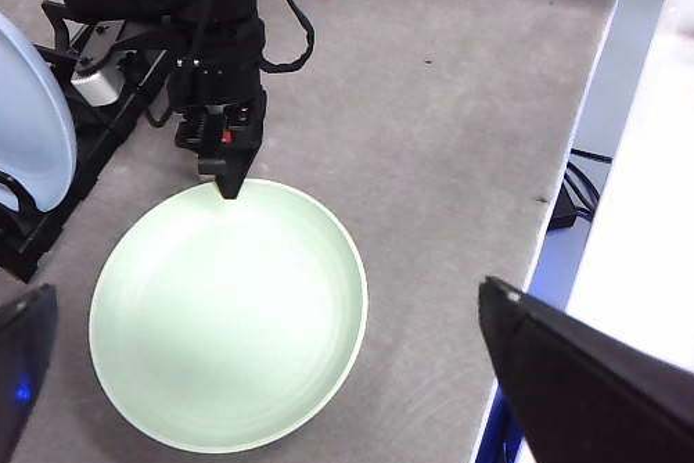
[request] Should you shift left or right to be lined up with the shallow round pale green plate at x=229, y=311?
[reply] Left
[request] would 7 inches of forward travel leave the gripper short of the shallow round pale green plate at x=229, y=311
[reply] Yes
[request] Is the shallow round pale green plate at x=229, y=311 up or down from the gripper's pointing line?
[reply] Down
